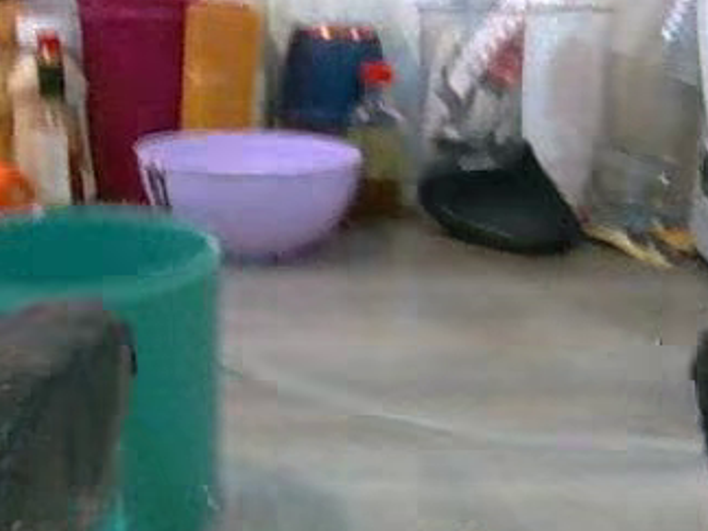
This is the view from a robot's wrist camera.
For the spot at pixel (508, 446) versus the spot at pixel (654, 29), closer to the camera is the spot at pixel (508, 446).
The spot at pixel (381, 149) is at a depth of 64.4 cm.
The spot at pixel (508, 446) lies at a distance from the spot at pixel (202, 204) of about 25.7 cm.
From the spot at pixel (654, 29) to the spot at pixel (691, 304) it is 23.1 cm.
Comparing the spot at pixel (486, 130) with the spot at pixel (691, 304), the object at greater depth is the spot at pixel (486, 130).
